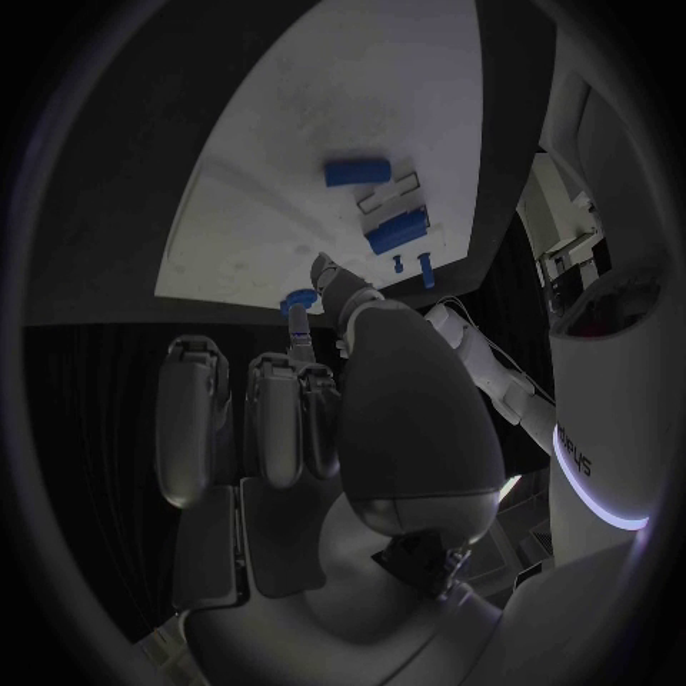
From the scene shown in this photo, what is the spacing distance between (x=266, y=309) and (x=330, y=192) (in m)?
0.301

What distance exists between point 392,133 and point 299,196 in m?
0.087

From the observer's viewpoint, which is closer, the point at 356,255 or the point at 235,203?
the point at 235,203

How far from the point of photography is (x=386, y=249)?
0.631 ft

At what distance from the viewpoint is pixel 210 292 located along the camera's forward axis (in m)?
0.251

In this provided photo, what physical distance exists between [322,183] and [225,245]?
0.114 m

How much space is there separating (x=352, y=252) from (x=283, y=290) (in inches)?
5.43

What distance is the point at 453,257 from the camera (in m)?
0.319

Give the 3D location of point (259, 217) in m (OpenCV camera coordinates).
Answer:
(-0.074, -0.094, 0.158)

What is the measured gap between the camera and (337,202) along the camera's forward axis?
0.166 m

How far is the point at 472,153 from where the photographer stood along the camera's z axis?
11.5cm

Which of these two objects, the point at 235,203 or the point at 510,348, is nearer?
the point at 235,203

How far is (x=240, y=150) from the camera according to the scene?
9.4cm

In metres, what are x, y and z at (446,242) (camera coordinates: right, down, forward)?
(0.172, -0.127, 0.261)

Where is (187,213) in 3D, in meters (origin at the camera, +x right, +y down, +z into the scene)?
(-0.129, -0.088, 0.120)

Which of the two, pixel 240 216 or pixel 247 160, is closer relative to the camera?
pixel 247 160

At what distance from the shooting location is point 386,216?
0.172 metres

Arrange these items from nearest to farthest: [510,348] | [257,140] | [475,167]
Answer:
[257,140] < [475,167] < [510,348]

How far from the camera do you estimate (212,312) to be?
0.336m

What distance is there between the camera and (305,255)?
0.778ft

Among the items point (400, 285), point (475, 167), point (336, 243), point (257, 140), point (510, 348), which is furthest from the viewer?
point (510, 348)

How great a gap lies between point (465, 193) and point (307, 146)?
175 mm

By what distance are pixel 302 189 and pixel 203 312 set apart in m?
0.302
